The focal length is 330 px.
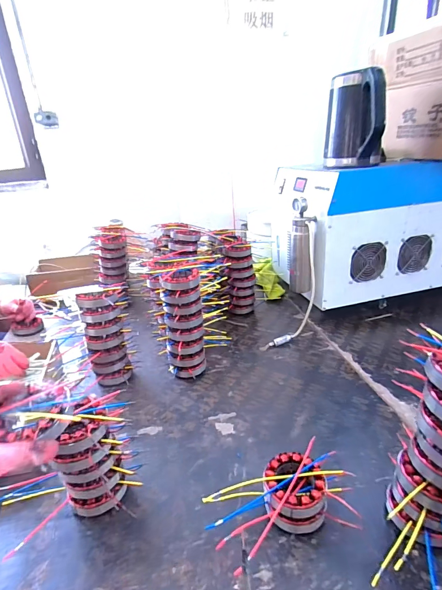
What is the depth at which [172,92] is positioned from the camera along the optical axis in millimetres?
1638

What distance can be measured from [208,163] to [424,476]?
1.629m

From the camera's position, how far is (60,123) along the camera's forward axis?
171.3 centimetres

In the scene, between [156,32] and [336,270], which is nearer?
[336,270]

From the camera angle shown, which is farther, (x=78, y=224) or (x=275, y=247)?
(x=78, y=224)

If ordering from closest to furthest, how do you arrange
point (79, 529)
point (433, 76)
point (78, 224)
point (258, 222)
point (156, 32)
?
point (79, 529) → point (433, 76) → point (258, 222) → point (156, 32) → point (78, 224)

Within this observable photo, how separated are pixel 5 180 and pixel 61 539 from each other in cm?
192.8

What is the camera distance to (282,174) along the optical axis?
108.2 cm

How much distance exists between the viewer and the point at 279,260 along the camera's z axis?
1.163 metres

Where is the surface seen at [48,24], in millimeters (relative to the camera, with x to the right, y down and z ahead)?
(-777, -1215, 1484)

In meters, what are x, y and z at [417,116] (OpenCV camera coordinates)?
(0.525, -0.474, 0.879)

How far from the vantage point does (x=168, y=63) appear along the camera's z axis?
1.593 meters

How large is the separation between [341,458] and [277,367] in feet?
0.875

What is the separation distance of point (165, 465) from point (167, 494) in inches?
2.00

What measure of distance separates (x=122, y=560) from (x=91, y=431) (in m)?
0.176

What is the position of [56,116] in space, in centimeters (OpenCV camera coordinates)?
(-83.3, -90.2, 167.4)

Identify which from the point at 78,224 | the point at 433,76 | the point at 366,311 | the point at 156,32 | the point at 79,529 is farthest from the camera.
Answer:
the point at 78,224

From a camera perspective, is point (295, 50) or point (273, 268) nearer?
point (273, 268)

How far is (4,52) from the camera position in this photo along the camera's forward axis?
1.549 metres

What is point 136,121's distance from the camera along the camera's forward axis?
1711 mm

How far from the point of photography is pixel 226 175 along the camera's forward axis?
1.694 meters

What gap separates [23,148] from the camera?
1.788 metres

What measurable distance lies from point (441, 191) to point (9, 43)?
1955 millimetres
